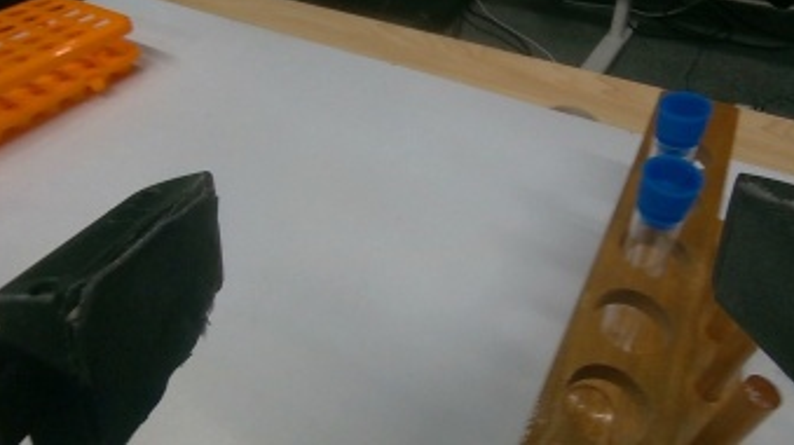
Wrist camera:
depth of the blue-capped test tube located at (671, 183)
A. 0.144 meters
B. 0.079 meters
A.
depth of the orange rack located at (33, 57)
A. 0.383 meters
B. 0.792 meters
A.
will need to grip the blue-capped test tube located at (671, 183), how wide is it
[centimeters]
1.4 centimeters
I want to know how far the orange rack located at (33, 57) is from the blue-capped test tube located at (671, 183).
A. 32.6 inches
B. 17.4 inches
B.
